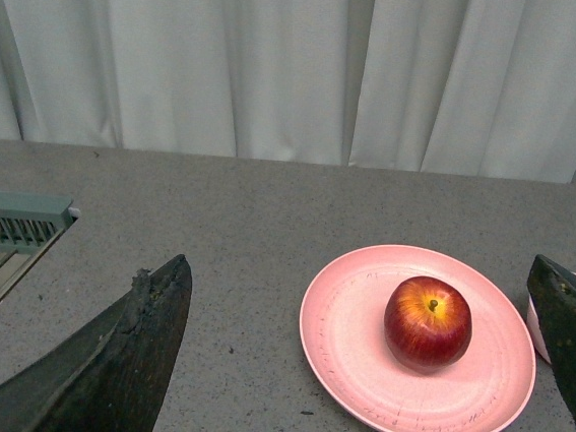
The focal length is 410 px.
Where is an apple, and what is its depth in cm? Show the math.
Position in the image: (428, 323)
Edge pixels: (428, 276), (428, 370)
Size in the image = 370 - 276 = 94 px
Actual size ≈ 8.1 cm
Distance from the camera = focal length · actual size / size in the image = 410 · 8.1 / 94 = 35.3 cm
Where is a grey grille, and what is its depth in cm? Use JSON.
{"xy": [24, 224], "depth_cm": 58.9}
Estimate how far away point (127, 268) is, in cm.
48.3
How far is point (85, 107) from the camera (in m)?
0.70
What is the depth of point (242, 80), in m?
0.65
